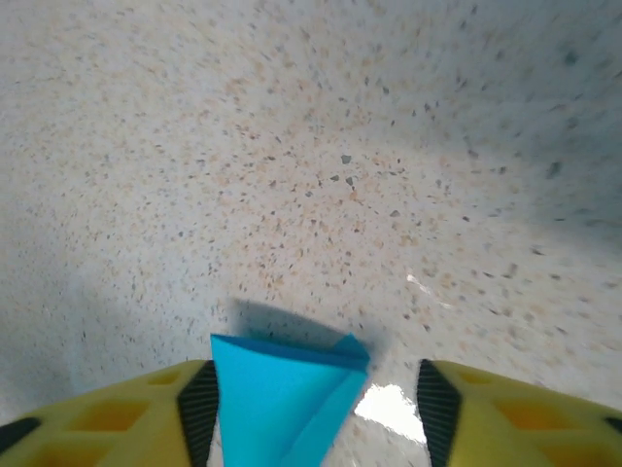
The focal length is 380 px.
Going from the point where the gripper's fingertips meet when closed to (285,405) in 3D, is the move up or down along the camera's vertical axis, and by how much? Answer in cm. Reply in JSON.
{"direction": "down", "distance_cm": 3.6}

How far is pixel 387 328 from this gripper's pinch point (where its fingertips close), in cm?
6.8

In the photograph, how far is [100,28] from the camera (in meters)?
0.226

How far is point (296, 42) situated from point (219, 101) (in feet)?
0.164

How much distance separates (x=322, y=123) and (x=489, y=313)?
9.7 cm

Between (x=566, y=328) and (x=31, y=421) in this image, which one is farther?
(x=566, y=328)

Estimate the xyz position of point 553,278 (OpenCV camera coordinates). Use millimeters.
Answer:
(77, 13, 121)

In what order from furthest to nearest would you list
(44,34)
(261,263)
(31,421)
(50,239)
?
(50,239) > (44,34) > (261,263) > (31,421)

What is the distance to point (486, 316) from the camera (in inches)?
5.24

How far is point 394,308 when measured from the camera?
15.1cm

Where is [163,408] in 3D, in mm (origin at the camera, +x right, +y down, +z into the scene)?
(-26, 30, 67)

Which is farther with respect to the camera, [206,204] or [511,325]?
[206,204]

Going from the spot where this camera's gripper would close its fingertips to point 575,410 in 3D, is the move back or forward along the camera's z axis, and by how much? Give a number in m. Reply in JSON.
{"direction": "back", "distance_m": 0.029}

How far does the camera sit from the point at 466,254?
13.4cm

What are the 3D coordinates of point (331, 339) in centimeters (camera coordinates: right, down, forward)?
(0.9, 4.5, 16.9)

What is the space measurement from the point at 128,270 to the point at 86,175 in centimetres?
7.3

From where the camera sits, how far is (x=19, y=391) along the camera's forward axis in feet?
1.244

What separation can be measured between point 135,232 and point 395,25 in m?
0.187

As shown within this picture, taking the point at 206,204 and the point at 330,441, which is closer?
the point at 330,441

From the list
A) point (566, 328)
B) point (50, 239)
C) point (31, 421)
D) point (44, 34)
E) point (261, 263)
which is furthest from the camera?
point (50, 239)

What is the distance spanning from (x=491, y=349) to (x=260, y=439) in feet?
0.354

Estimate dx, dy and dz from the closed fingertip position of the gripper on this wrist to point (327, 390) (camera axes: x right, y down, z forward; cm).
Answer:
(0.4, 2.5, 5.6)

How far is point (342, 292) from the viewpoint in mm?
163

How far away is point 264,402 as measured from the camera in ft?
0.545

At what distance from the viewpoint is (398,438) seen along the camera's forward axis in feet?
0.520

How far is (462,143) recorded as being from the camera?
0.129 metres

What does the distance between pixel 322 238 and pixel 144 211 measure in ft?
0.407
